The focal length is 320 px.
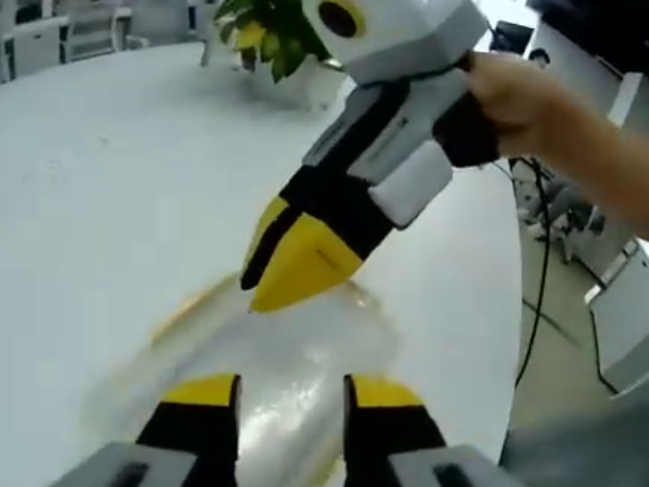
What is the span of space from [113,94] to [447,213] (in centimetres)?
66.3

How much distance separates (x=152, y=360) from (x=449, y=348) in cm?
26.5

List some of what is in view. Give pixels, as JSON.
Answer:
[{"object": "white table", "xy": [2, 263]}]

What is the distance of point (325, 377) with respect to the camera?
0.745 feet

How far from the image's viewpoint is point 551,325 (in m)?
1.609

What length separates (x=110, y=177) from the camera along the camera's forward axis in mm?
304

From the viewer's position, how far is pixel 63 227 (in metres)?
0.232

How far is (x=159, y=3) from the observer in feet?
5.307

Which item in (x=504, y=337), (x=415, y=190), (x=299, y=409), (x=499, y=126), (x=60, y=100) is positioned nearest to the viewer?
(x=415, y=190)

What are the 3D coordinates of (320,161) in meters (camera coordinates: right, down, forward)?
(-0.002, -0.043, 0.159)

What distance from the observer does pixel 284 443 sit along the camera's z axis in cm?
18.0

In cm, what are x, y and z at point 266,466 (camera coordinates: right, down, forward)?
(-3.3, 14.6, 16.4)

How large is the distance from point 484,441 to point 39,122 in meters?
0.747

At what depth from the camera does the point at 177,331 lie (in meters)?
0.213

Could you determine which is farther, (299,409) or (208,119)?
(208,119)

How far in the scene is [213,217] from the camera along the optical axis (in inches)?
12.32

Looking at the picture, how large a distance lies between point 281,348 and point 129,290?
0.133 meters

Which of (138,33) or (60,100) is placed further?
(138,33)
